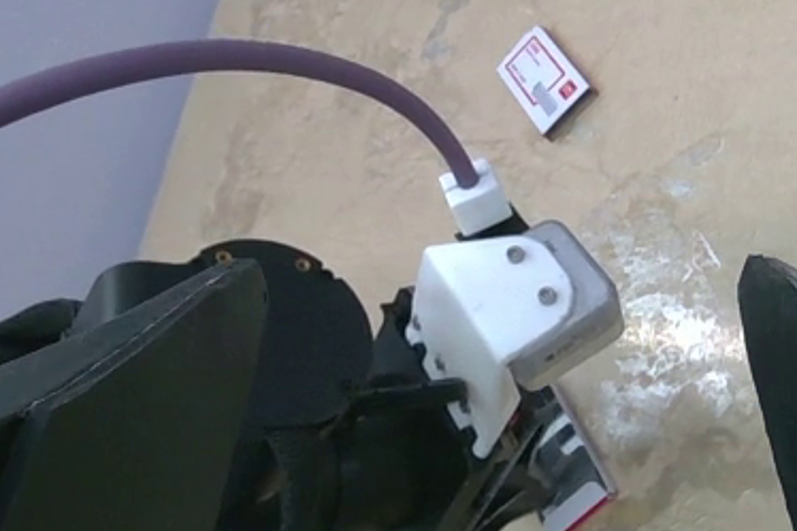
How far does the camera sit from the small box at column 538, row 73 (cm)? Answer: I'd say 49.6 centimeters.
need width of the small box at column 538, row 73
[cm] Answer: Just about 3.9 centimeters.
